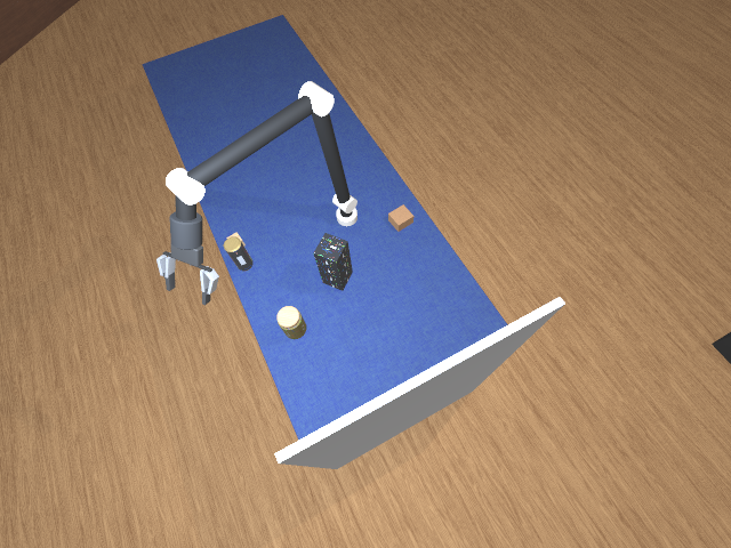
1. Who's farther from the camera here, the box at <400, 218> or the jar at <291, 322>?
The box
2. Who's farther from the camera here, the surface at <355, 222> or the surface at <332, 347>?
The surface at <355, 222>
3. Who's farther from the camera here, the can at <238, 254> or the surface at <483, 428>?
The surface at <483, 428>
